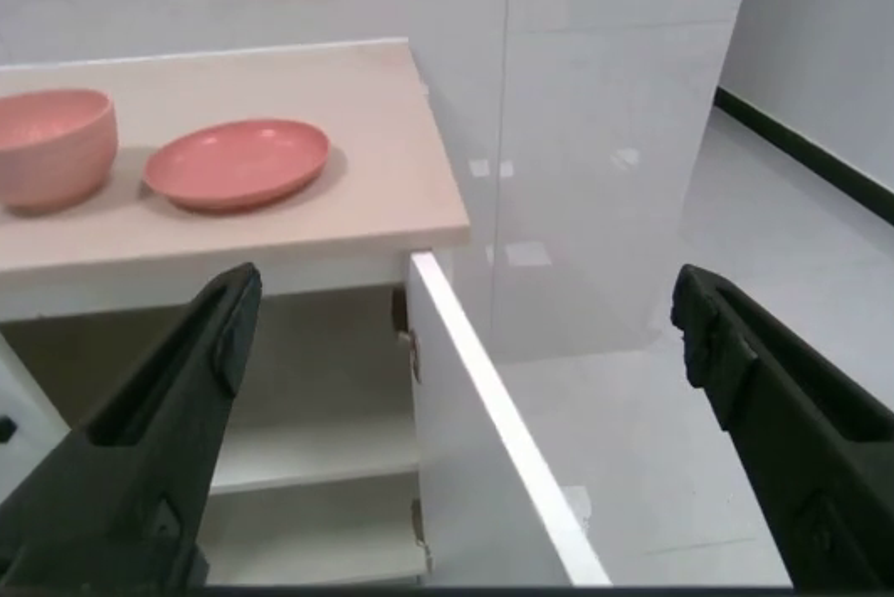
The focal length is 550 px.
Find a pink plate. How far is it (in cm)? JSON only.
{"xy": [246, 162], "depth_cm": 53.5}
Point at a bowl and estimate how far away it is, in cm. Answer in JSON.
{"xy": [26, 145], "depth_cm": 41.6}
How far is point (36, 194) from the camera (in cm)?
44.8
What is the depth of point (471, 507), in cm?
42.7
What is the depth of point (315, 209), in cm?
45.7
